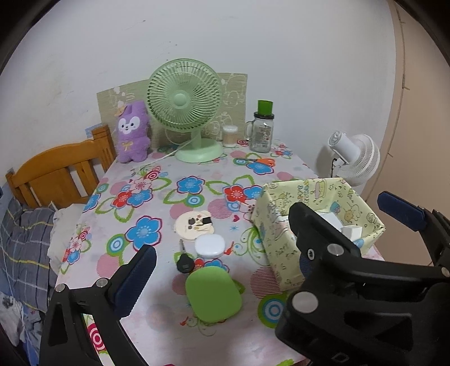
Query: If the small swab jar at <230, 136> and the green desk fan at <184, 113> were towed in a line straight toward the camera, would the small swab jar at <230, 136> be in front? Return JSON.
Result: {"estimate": "no"}
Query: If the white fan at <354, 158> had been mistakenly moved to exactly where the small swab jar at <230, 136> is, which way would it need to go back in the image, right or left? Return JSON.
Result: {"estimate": "right"}
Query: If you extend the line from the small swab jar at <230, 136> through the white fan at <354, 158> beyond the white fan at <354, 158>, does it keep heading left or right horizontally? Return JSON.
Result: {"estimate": "right"}
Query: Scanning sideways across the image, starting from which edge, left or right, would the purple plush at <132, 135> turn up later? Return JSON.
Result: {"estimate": "right"}
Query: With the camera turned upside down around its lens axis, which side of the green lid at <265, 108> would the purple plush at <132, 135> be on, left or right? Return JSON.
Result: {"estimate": "right"}
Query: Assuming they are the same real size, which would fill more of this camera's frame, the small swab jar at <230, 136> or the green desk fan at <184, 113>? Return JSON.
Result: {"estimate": "the green desk fan"}
